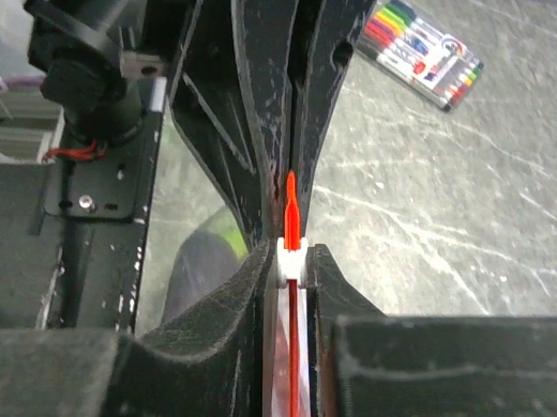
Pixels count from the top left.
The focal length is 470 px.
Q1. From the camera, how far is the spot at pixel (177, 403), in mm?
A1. 43 millimetres

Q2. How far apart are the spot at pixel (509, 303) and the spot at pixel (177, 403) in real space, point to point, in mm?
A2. 437 millimetres

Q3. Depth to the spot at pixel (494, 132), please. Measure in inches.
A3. 19.7 inches

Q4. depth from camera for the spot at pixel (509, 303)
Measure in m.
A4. 0.414 metres

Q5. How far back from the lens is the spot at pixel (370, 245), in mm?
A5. 422 millimetres

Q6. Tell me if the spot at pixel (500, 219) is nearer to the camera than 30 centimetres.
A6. no

